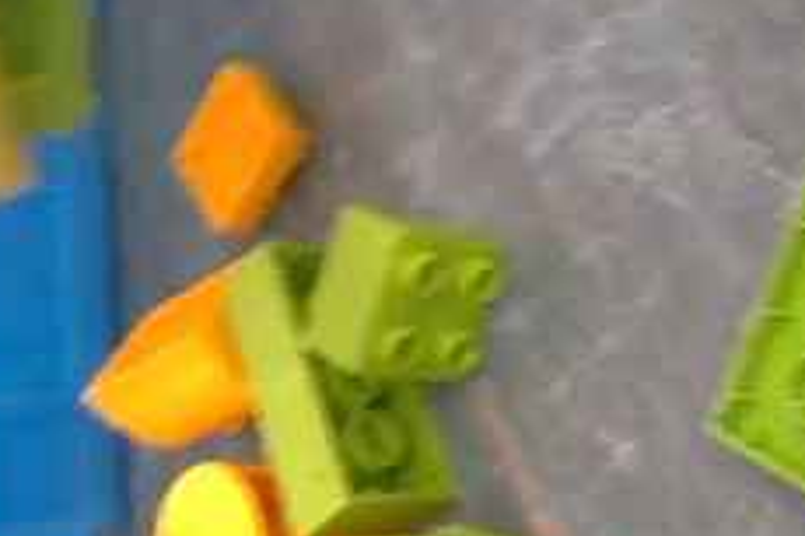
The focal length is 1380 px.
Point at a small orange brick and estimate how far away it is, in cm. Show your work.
Pixel: (239, 145)
Edge pixels: (189, 197), (288, 98)
Size in the image = sqrt((288 - 189)^2 + (197 - 98)^2) = 140 px
True size: about 3.7 cm
Distance = focal length * true size / size in the image = 1380 * 3.7 / 140 = 36.5 cm
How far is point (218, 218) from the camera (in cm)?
34.8
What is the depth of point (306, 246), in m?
0.31
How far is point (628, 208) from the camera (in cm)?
27.7
